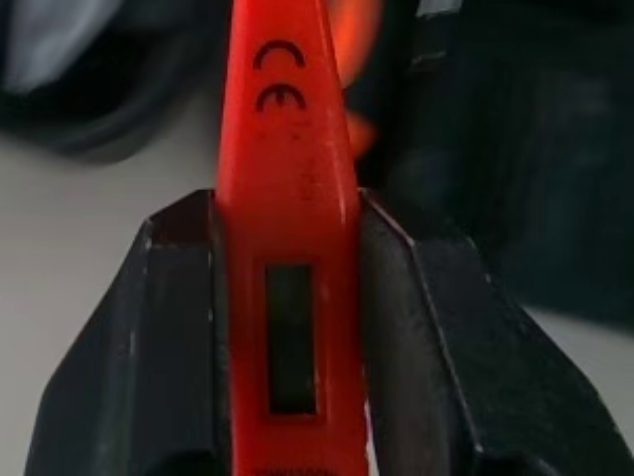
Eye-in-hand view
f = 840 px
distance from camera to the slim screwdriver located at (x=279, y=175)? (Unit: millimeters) Around 90mm.
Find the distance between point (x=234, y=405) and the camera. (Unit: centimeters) Close to 9.1cm.
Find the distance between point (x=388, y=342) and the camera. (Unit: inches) Looks like 3.2in.
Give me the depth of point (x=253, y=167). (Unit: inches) Estimated at 3.6in.
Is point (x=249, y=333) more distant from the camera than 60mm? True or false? True
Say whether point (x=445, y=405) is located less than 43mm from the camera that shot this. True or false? False
